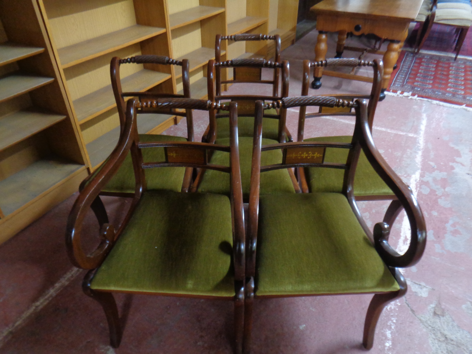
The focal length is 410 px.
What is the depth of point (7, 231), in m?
1.98
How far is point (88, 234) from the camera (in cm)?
201.4
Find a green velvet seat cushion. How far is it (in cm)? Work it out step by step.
Location: (173, 247)
Opposite edges: (92, 280), (231, 229)
Apparent size = √((231 - 92)² + (280 - 229)²) = 148 px
True size ≈ 48.7 cm
Distance from the camera = focal length × true size / apparent size = 410 × 48.7 / 148 = 134.9 cm
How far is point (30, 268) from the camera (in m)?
1.85
